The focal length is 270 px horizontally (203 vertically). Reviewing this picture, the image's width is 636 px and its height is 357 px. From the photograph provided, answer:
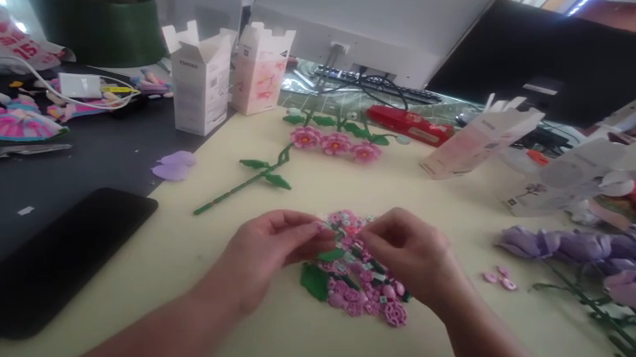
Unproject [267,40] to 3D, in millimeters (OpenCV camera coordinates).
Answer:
(-87, -313, 409)

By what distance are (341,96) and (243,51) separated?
36.7 cm

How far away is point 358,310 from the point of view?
0.338 m

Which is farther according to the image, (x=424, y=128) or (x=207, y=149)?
(x=424, y=128)

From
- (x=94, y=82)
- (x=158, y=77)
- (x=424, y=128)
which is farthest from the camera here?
(x=424, y=128)

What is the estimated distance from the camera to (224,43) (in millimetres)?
340

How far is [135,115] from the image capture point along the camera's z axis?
47.8 centimetres

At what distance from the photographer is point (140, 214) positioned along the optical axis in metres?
0.337

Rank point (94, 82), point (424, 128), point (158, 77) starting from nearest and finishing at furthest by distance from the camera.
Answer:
point (94, 82)
point (158, 77)
point (424, 128)

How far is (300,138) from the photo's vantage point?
486 mm

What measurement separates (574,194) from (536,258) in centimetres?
15.8

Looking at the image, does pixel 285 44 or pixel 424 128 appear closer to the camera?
pixel 285 44

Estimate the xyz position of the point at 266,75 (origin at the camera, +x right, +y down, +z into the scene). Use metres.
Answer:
(-0.100, -0.264, 0.479)

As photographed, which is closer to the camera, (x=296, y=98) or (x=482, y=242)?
(x=482, y=242)

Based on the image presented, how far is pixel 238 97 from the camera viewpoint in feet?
1.688

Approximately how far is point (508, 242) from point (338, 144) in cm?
33.1

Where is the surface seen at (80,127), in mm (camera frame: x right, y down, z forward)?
(-391, -109, 419)

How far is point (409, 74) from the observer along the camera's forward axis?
70.0 centimetres

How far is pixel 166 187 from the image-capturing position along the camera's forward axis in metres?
0.374

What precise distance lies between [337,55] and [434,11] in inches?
10.35

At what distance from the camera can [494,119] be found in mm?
425

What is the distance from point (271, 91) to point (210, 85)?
0.601ft

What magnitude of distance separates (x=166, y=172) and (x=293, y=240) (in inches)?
9.37
